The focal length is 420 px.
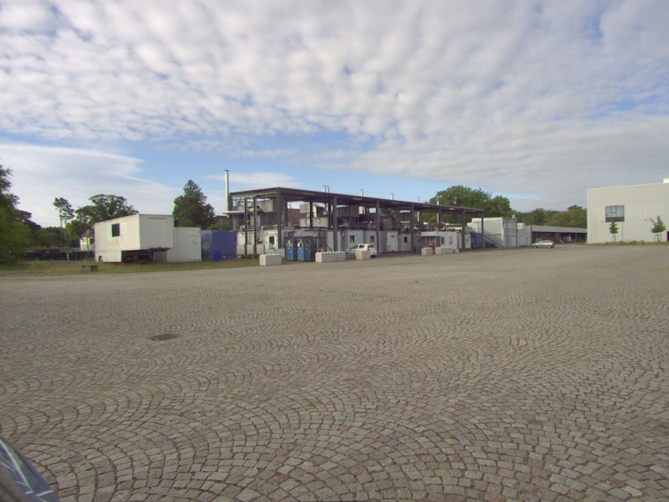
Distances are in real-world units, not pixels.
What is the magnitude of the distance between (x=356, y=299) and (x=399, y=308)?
1.84 m

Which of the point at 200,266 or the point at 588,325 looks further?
the point at 200,266

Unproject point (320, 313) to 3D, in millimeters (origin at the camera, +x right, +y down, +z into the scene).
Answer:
(-342, 1442, 9855)

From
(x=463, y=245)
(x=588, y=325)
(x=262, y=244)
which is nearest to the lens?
(x=588, y=325)

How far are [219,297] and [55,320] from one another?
4.57 m

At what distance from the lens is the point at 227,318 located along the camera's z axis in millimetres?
10016

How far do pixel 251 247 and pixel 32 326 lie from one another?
109 feet

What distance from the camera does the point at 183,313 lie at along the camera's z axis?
35.5 ft

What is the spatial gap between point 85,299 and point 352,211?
127 feet

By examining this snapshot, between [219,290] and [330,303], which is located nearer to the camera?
[330,303]

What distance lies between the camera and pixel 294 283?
16.9 m

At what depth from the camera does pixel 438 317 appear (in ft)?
28.6

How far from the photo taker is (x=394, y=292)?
41.7 ft

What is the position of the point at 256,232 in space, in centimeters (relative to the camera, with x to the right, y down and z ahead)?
(-785, -185, 4244)

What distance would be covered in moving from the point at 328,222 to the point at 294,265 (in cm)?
1903

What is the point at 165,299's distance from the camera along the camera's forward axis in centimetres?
1369

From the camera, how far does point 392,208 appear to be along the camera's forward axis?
59.0 meters

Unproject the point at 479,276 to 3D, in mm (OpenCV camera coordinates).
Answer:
(6022, 1019, 17206)

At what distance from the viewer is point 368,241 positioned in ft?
175

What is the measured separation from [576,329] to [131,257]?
33.4m

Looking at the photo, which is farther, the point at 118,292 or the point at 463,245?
the point at 463,245

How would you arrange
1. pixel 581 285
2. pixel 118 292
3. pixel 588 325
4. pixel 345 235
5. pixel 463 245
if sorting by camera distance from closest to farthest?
pixel 588 325 → pixel 581 285 → pixel 118 292 → pixel 345 235 → pixel 463 245

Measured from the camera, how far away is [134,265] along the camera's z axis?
1215 inches
